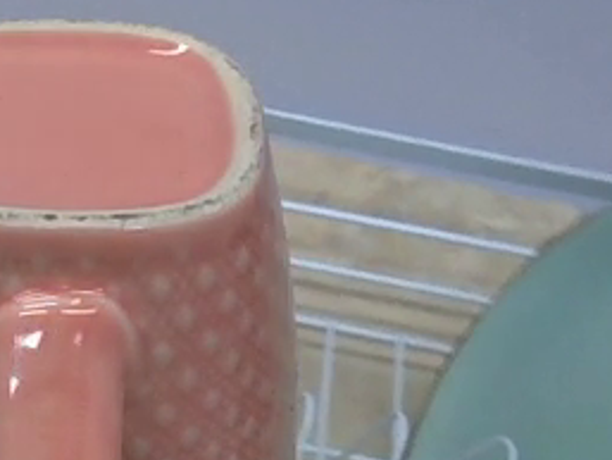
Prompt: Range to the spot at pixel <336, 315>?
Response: Roughly 477 mm from the viewpoint.

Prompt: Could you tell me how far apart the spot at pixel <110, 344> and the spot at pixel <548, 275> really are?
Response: Roughly 275 mm in a straight line.

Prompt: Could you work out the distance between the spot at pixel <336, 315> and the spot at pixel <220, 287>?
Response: Around 355 mm, point to point.

